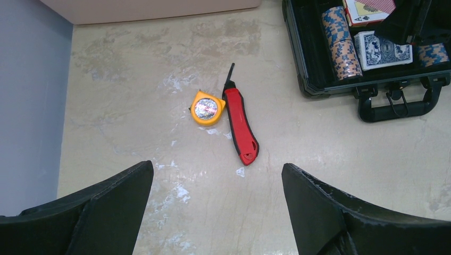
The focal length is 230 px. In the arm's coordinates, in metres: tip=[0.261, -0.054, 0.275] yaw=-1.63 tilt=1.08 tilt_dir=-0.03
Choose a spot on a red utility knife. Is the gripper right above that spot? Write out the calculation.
Red utility knife: at (246, 143)
Where the gripper would land: (232, 178)
Gap right in the image ≈ 0.026 m
Gap up in the image ≈ 0.059 m
Image right, in the arm's axes = (cos(yaw), sin(yaw)) = (cos(-1.63), sin(-1.63)) = (-0.059, -0.998)
Image up, in the arm's axes = (-sin(yaw), cos(yaw)) = (0.998, -0.059)
Move = gap right × image right + gap up × image up = 0.026 × (-0.059, -0.998) + 0.059 × (0.998, -0.059) = (0.057, -0.029) m
Target = tip + move = (0.261, -0.054) + (0.057, -0.029) = (0.318, -0.083) m
Length of the move = √(0.057² + (-0.029)²) = 0.064 m
Lined up (within 0.02 m)? 0.064 ≥ 0.02, so no
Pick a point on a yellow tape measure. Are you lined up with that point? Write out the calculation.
Yellow tape measure: at (207, 106)
Where the gripper would land: (232, 178)
Gap right in the image ≈ -0.043 m
Gap up in the image ≈ 0.126 m
Image right, in the arm's axes = (cos(yaw), sin(yaw)) = (cos(-1.63), sin(-1.63)) = (-0.059, -0.998)
Image up, in the arm's axes = (-sin(yaw), cos(yaw)) = (0.998, -0.059)
Move = gap right × image right + gap up × image up = -0.043 × (-0.059, -0.998) + 0.126 × (0.998, -0.059) = (0.128, 0.035) m
Target = tip + move = (0.261, -0.054) + (0.128, 0.035) = (0.389, -0.019) m
Length of the move = √(0.128² + 0.035²) = 0.133 m
Lined up (within 0.02 m)? 0.133 ≥ 0.02, so no
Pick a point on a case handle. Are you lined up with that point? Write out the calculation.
Case handle: at (393, 111)
Where the gripper would land: (232, 178)
Gap right in the image ≈ 0.281 m
Gap up in the image ≈ 0.111 m
Image right, in the arm's axes = (cos(yaw), sin(yaw)) = (cos(-1.63), sin(-1.63)) = (-0.059, -0.998)
Image up, in the arm's axes = (-sin(yaw), cos(yaw)) = (0.998, -0.059)
Move = gap right × image right + gap up × image up = 0.281 × (-0.059, -0.998) + 0.111 × (0.998, -0.059) = (0.094, -0.287) m
Target = tip + move = (0.261, -0.054) + (0.094, -0.287) = (0.355, -0.341) m
Length of the move = √(0.094² + (-0.287)²) = 0.302 m
Lined up (within 0.02 m)? 0.302 ≥ 0.02, so no
